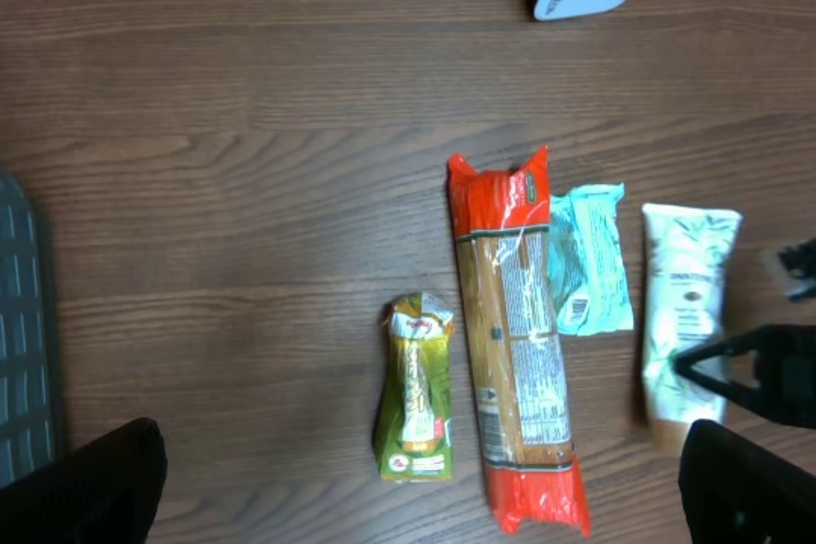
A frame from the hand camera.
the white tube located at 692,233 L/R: right
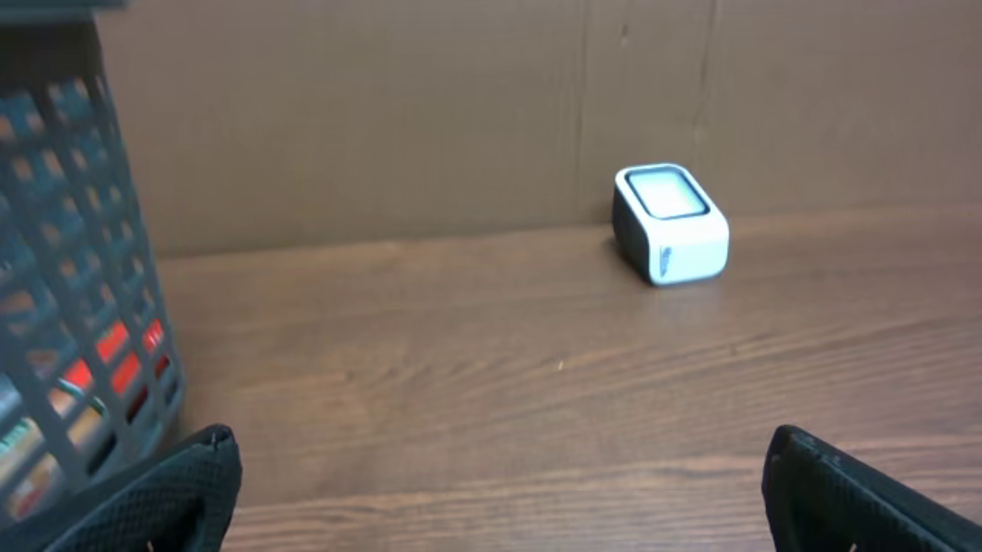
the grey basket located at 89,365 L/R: left
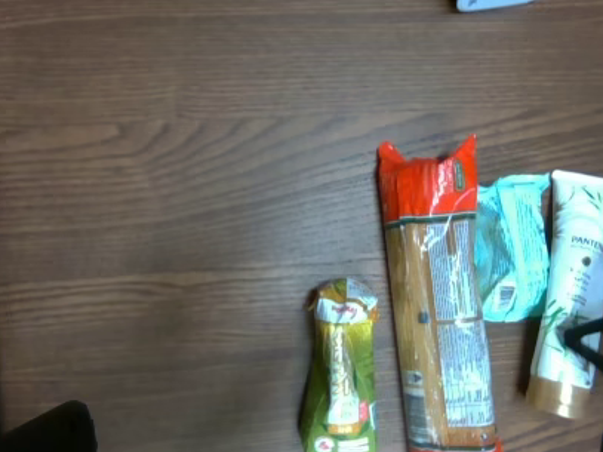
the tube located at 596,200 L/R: right
